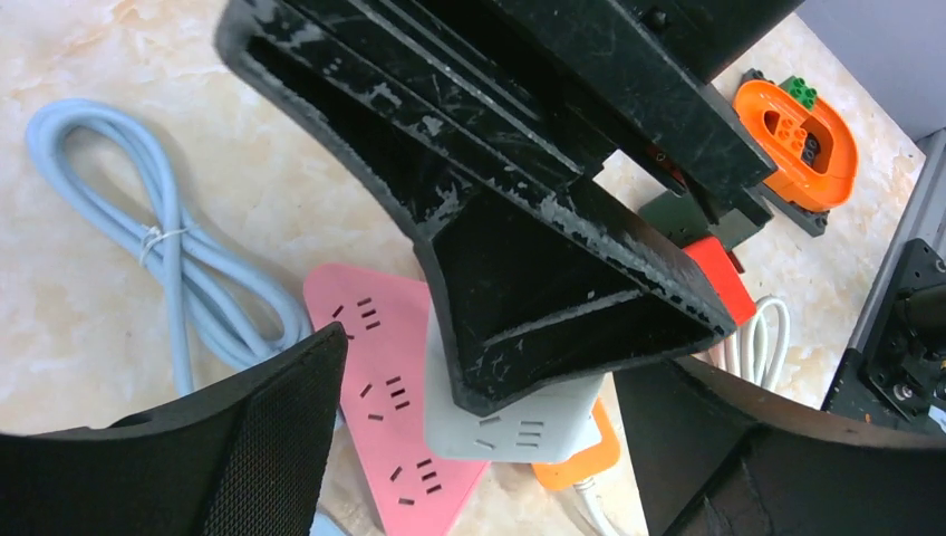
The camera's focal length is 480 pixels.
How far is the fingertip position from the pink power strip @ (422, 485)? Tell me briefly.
The pink power strip @ (422, 485) is 4.7 inches away.
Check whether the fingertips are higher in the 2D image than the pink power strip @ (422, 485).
Yes.
